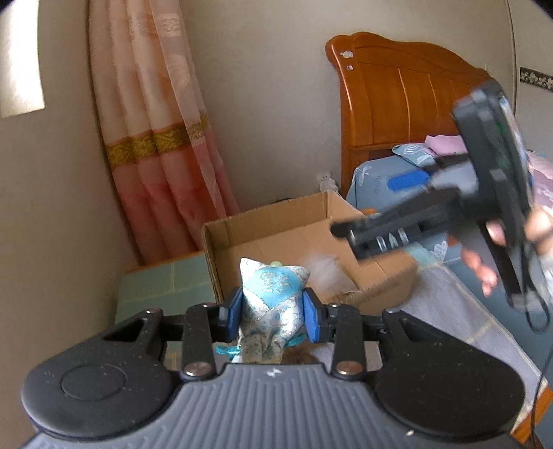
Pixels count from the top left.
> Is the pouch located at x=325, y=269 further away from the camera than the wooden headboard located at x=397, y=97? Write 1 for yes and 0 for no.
0
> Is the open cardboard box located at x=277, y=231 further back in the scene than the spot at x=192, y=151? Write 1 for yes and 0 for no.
0
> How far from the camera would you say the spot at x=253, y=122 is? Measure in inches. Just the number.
40.9
